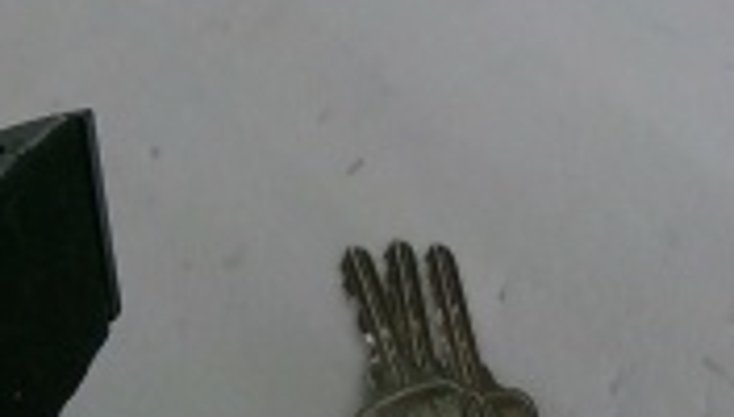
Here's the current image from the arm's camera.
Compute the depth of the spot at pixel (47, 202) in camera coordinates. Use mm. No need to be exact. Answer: roughly 85 mm
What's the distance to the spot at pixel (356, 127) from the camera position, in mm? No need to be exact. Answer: roughly 206 mm
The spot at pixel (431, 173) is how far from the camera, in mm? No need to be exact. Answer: roughly 201 mm
